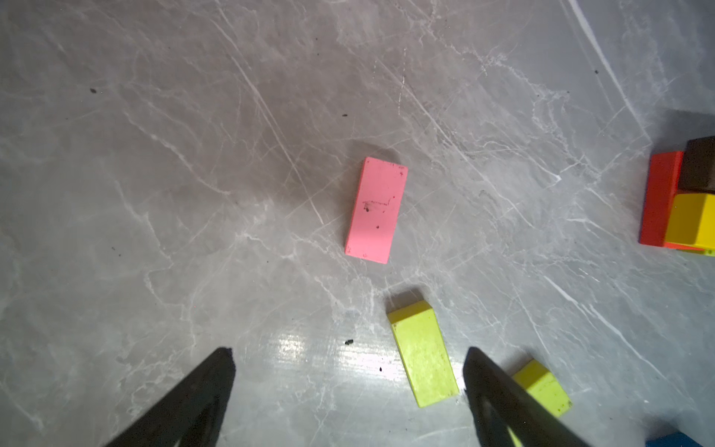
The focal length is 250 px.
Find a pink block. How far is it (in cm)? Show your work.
Pixel: (383, 177)
Opposite edges: (355, 205), (398, 215)
Size in pixels = sqrt((398 - 355)**2 + (215 - 205)**2) = 44 px
Real size ~ 2.8 cm
Distance = focal length * real size / size in pixels = 250 * 2.8 / 44 = 15.9 cm
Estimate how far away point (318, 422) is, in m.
0.186
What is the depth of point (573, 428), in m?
0.191
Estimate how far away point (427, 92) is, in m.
0.171
